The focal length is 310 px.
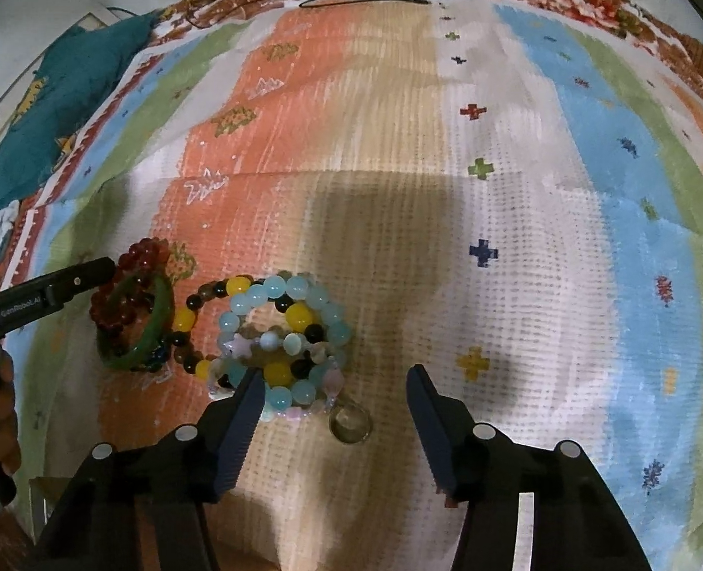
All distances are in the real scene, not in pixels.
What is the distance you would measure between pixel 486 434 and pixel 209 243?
18.3cm

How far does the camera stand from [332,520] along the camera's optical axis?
112 millimetres

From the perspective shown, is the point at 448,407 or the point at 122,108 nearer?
the point at 448,407

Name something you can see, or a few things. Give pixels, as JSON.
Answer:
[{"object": "clear ring", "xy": [350, 423]}, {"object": "pale blue bead bracelet", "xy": [287, 323]}]

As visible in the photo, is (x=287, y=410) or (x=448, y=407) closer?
(x=448, y=407)

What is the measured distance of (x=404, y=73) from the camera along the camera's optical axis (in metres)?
0.220

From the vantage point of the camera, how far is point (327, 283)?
15.8cm

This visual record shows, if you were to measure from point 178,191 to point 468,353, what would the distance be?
23.2 cm

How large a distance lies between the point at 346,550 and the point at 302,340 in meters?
0.109

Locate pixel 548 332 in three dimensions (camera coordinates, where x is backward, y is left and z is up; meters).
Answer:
(-0.127, -0.097, -0.022)

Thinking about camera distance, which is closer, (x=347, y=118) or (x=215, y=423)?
(x=215, y=423)

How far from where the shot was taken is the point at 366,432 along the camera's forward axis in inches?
5.01

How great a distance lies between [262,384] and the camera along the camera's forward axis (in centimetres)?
11.1

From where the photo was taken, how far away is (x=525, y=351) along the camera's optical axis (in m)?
0.127

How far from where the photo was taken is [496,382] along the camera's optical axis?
12.5 centimetres

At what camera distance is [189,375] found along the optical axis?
0.499 ft

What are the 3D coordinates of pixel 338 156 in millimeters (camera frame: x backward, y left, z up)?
(-189, 8, 85)

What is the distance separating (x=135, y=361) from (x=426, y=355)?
16.8cm
